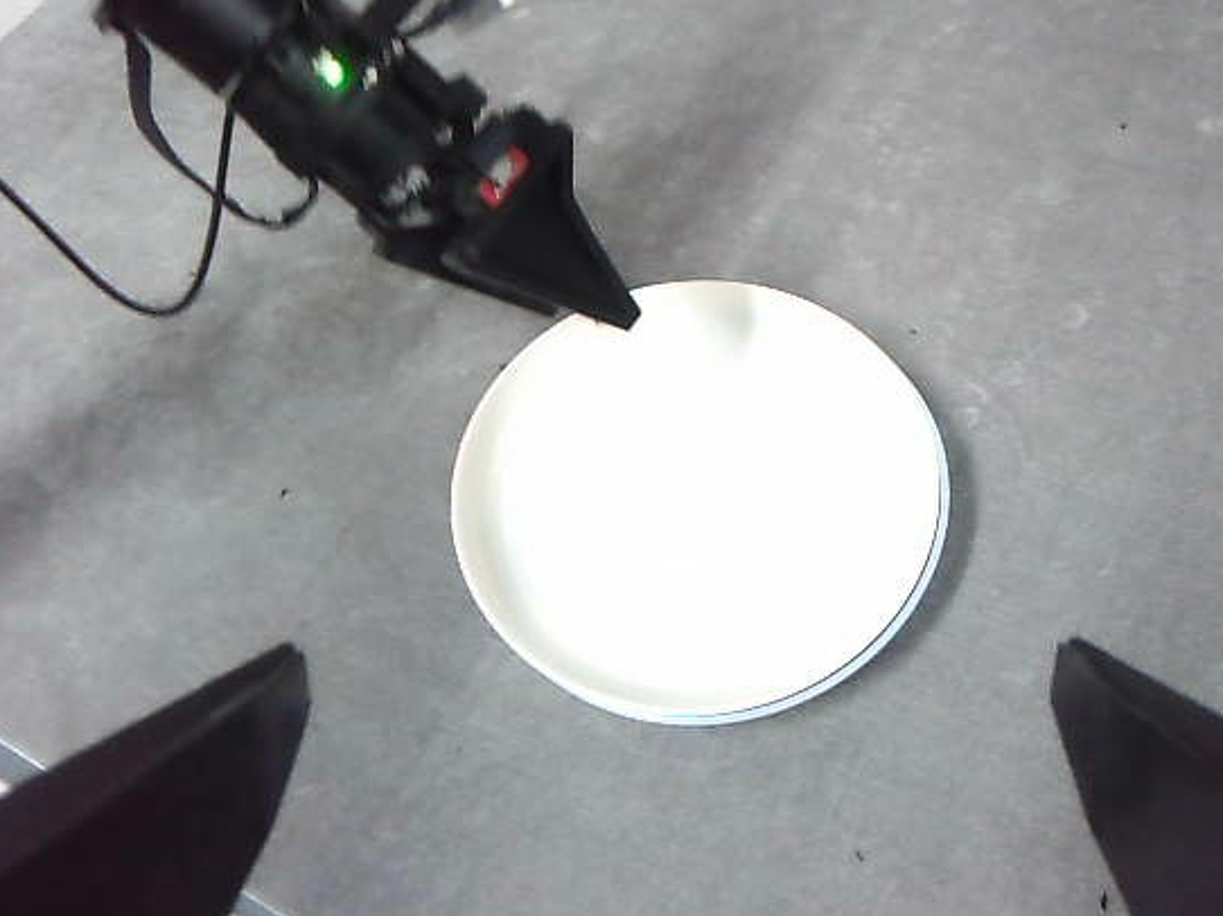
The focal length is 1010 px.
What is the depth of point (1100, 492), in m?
0.421
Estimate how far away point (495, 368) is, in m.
0.511
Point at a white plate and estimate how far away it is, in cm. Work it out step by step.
Position in the image: (698, 495)
Edges: (534, 666), (864, 336)
Size in the image = √((864 − 534)² + (666 − 336)²) = 467 px
True size ≈ 20.0 cm
Distance = focal length × true size / size in the image = 1010 × 20.0 / 467 = 43.3 cm
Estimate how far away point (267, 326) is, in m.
0.557
